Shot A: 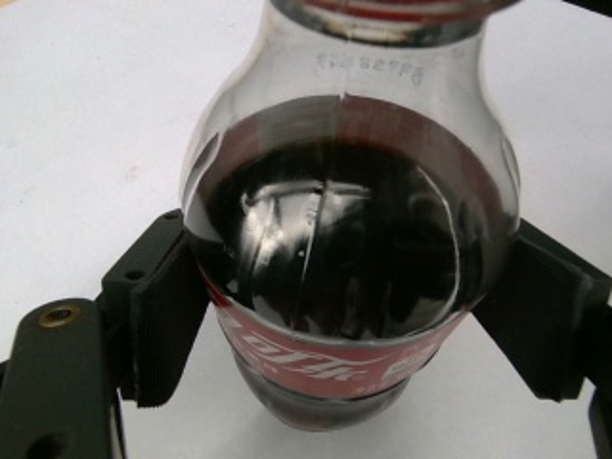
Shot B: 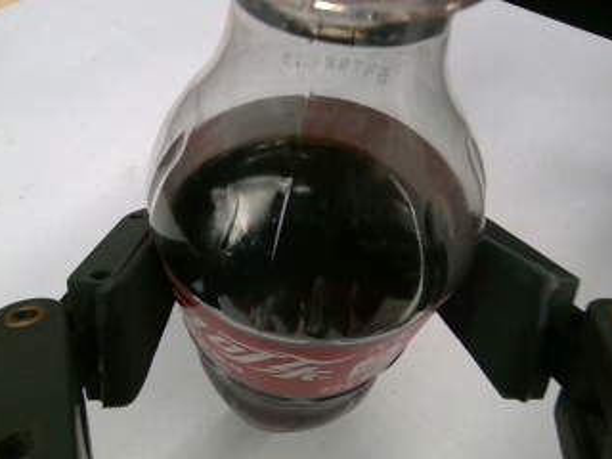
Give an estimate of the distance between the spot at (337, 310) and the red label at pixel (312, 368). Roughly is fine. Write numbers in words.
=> sixteen millimetres
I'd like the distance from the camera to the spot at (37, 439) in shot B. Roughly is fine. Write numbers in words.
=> forty-five millimetres
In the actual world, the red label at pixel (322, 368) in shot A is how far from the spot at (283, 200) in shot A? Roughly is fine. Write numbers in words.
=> thirty-five millimetres
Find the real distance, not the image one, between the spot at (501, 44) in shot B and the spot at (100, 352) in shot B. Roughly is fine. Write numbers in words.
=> four hundred fourteen millimetres
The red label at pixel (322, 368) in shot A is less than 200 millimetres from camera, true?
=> yes
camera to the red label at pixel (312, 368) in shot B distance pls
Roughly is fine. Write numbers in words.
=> eighty-one millimetres
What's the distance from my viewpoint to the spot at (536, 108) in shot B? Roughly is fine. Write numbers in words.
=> three hundred thirty-three millimetres
